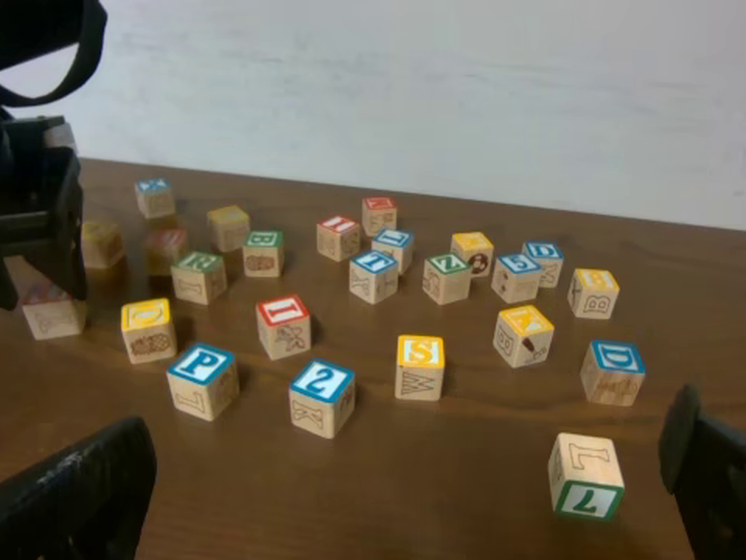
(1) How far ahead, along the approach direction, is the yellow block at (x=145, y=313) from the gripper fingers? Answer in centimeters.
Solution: 22.8
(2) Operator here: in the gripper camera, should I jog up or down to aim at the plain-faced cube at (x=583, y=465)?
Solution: down
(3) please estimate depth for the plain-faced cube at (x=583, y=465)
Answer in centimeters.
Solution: 25.9
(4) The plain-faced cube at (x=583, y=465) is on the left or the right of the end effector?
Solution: right
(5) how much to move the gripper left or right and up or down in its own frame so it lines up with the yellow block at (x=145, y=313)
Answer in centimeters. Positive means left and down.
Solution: (+17.8, +9.3)
